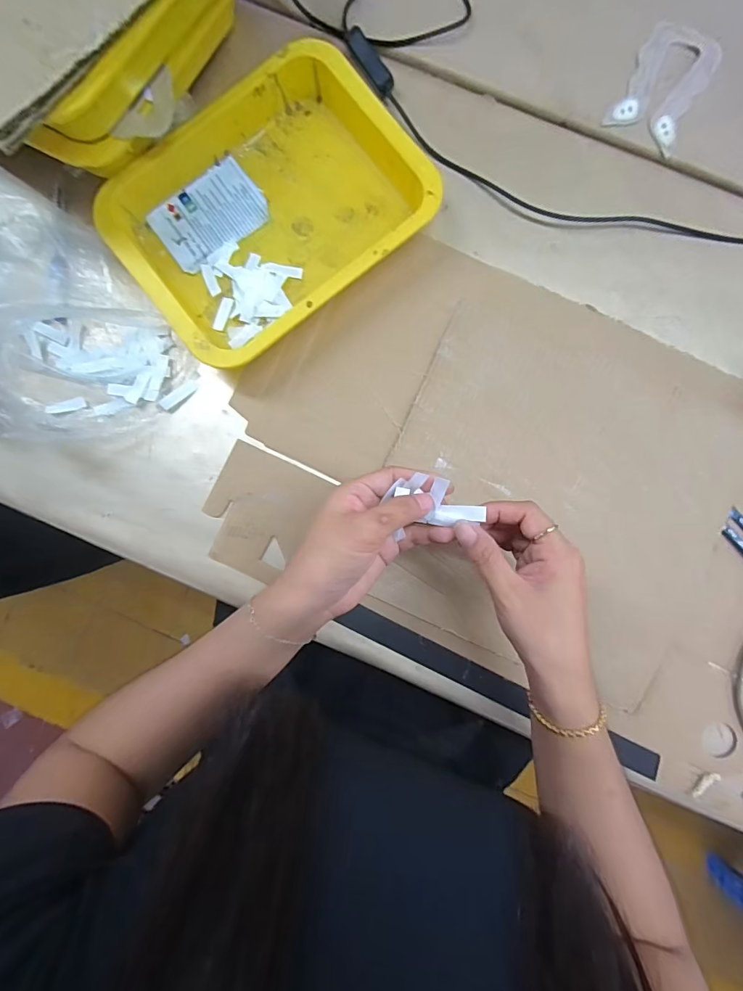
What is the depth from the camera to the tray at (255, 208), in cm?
40.0
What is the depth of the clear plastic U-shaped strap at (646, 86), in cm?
41.0
